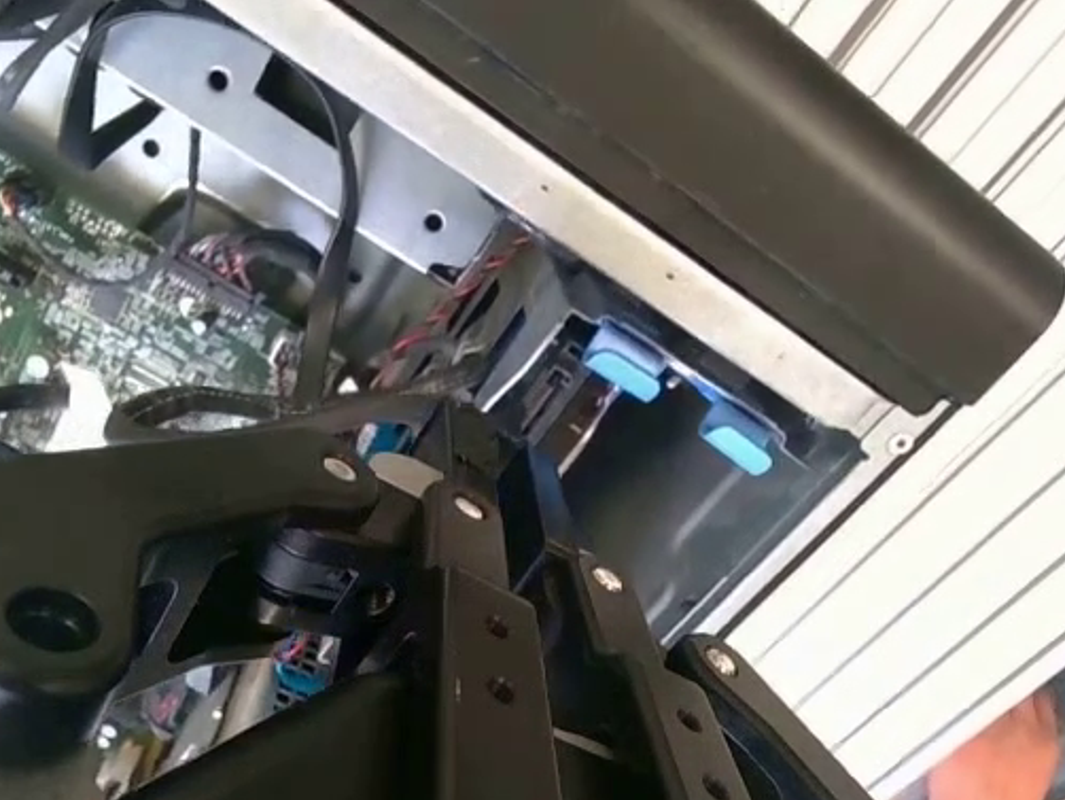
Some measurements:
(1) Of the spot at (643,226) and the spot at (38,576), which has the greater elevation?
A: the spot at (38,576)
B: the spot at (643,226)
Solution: A
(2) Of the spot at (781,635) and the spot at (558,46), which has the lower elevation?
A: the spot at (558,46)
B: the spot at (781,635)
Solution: B
